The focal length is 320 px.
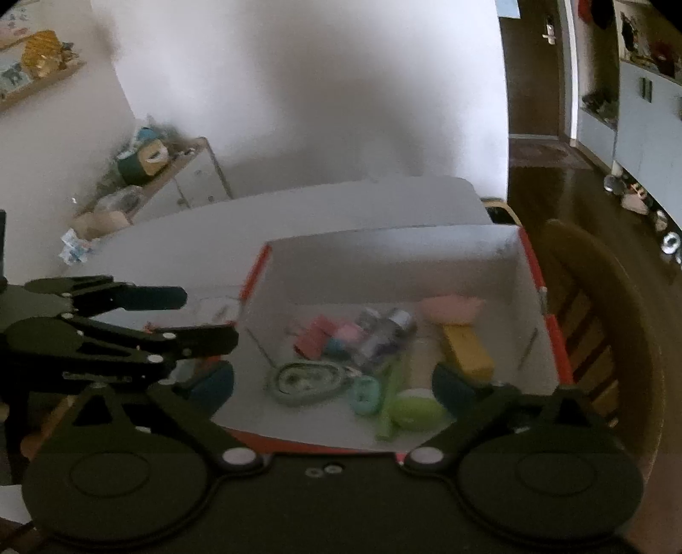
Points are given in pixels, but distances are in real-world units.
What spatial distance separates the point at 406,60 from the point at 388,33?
12.3cm

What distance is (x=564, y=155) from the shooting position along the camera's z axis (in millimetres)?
1874

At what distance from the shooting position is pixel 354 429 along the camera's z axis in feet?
0.919

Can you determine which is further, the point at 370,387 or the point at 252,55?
the point at 252,55

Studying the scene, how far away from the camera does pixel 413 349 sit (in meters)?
0.300

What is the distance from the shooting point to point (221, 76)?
3.236ft

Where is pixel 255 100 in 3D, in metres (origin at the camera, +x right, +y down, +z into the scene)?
(-0.316, -0.768, 1.065)

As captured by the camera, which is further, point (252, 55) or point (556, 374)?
point (252, 55)

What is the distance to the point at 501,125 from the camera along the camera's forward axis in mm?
986

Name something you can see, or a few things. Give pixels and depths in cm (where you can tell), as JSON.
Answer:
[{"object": "wooden chair", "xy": [597, 341]}, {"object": "green lid", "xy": [416, 411], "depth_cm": 24.4}]

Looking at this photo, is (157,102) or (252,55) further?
(157,102)

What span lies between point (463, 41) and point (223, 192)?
1.189m

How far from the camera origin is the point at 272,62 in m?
0.941

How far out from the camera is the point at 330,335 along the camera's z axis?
1.142 ft

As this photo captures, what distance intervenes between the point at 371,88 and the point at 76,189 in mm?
1148

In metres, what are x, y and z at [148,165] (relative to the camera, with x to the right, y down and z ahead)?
(-0.719, -0.500, 1.001)

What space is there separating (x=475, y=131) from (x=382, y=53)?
0.466 m

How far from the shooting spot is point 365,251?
0.333 meters
